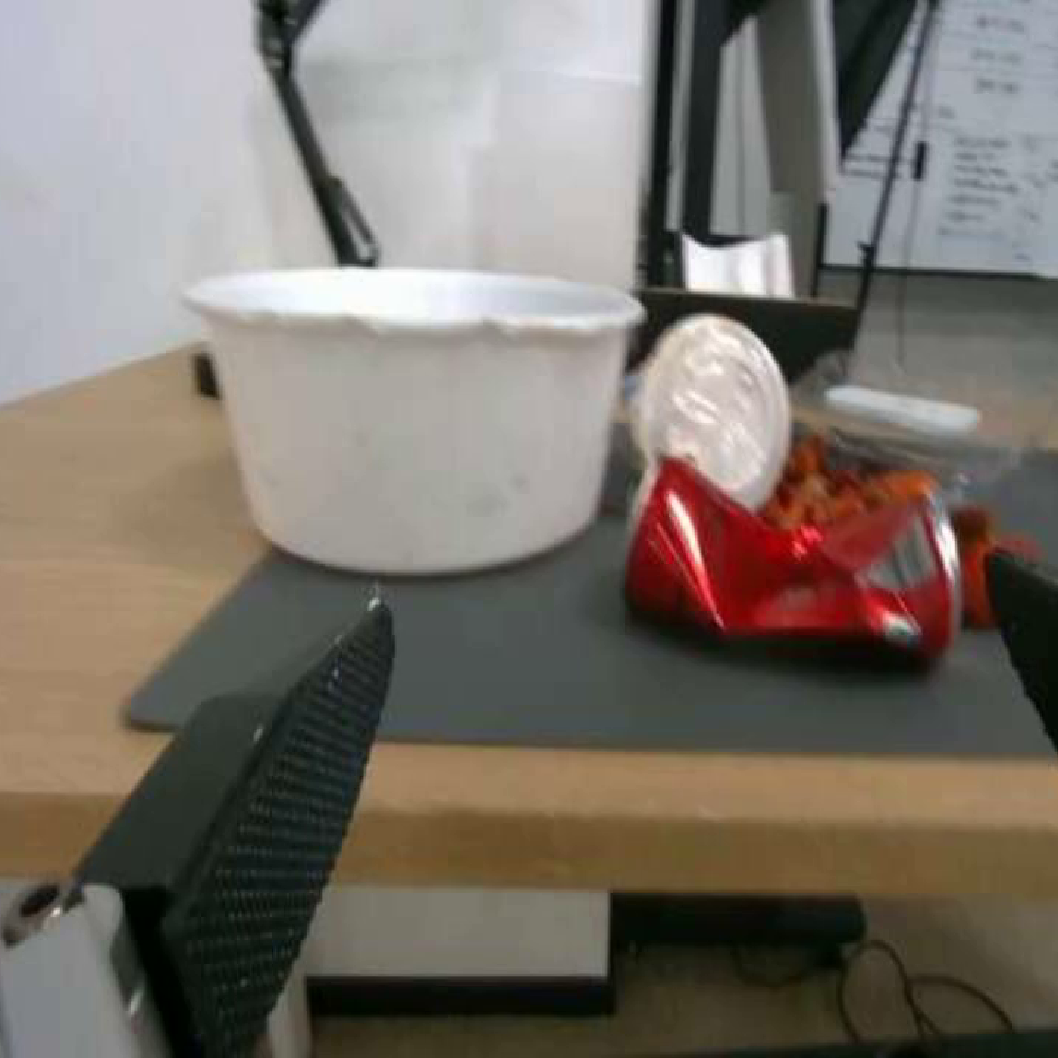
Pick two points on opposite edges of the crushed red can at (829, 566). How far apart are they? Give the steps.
Actual span ≈ 12.3 cm
Edge pixels: (633, 536), (958, 586)
Span in pixels = √((958 - 633)² + (586 - 536)²) = 329 px
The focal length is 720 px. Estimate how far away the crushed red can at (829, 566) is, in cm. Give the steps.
Distance = focal length × actual span / span in pixels = 720 × 12.3 / 329 = 26.9 cm
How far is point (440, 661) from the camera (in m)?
0.27
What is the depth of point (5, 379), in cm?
80.6
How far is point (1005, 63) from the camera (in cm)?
236.9
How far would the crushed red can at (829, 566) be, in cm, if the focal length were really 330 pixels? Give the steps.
Distance = focal length × actual span / span in pixels = 330 × 12.3 / 329 = 12.3 cm
